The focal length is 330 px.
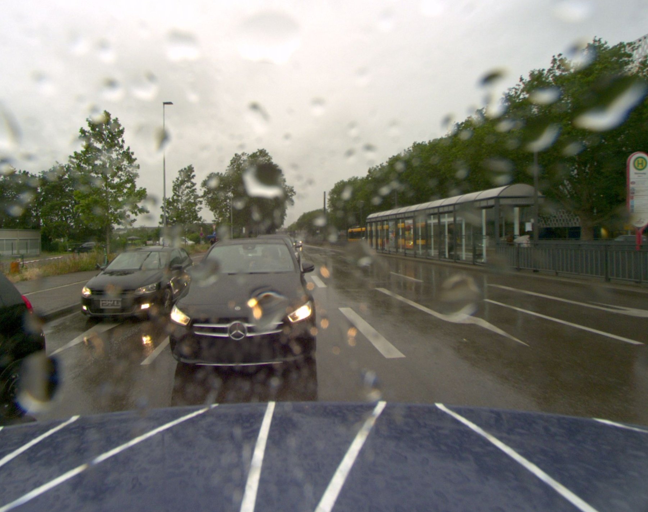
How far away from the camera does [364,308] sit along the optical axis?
7.65m

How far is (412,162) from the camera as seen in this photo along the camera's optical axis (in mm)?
62376

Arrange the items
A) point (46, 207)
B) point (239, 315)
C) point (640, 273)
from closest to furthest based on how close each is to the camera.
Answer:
point (239, 315) → point (640, 273) → point (46, 207)

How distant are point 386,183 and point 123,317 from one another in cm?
6416

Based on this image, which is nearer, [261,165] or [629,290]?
[629,290]

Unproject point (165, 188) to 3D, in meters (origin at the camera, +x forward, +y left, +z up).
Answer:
(23.53, 12.46, 5.23)

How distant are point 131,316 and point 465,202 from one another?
14.1m

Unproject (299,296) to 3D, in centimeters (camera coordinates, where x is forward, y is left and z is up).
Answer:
(427, 36, -52)

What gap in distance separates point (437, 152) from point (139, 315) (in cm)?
5472

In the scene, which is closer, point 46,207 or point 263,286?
point 263,286

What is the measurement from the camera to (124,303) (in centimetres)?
554

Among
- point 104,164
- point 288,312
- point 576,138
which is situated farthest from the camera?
point 576,138

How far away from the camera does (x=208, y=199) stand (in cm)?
5789

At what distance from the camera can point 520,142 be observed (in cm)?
3629

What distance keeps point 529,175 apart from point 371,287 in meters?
35.9

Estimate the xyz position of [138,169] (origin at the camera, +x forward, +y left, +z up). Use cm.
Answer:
(1755, 1104, 508)

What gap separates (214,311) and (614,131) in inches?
1432

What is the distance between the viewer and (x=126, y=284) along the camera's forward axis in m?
5.64

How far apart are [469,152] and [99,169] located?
114 ft

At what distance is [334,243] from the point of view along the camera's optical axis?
142 feet

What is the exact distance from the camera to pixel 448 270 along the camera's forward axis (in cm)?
1497

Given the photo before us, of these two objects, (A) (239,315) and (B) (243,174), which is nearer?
(A) (239,315)

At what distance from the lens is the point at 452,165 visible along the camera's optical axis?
42113 mm
